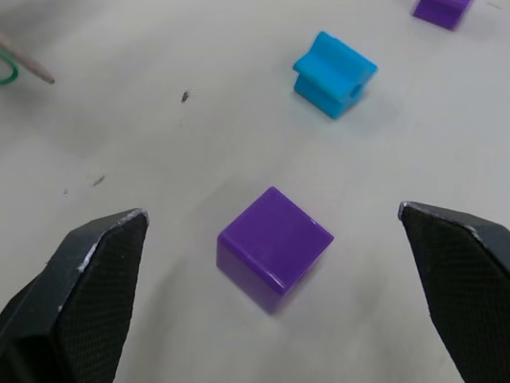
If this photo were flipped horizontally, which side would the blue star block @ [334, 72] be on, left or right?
left

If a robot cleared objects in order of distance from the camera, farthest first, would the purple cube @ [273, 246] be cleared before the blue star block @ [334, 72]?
no

